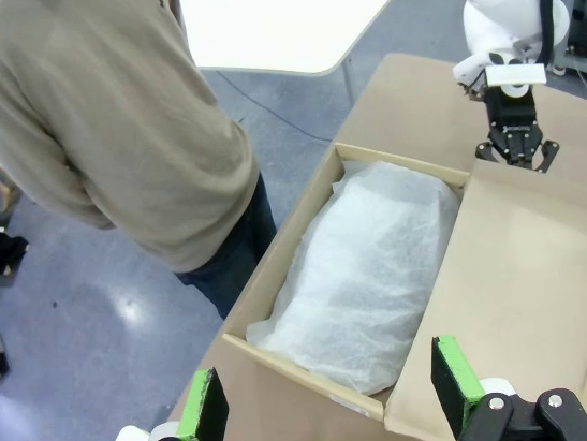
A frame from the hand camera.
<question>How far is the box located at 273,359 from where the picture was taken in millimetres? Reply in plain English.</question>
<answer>The depth of the box located at 273,359 is 416 mm.</answer>
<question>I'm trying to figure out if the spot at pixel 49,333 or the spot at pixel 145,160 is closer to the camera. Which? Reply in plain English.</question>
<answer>Of the two, the spot at pixel 49,333 and the spot at pixel 145,160, the one nearest the camera is the spot at pixel 145,160.</answer>
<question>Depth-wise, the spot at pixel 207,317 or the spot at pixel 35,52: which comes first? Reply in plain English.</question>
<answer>Comparing the spot at pixel 207,317 and the spot at pixel 35,52, the smaller distance from the camera belongs to the spot at pixel 35,52.</answer>
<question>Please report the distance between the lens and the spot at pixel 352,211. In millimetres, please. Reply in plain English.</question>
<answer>From where the picture was taken, the spot at pixel 352,211 is about 506 mm away.</answer>
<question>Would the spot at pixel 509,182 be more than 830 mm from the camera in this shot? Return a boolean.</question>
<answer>false</answer>
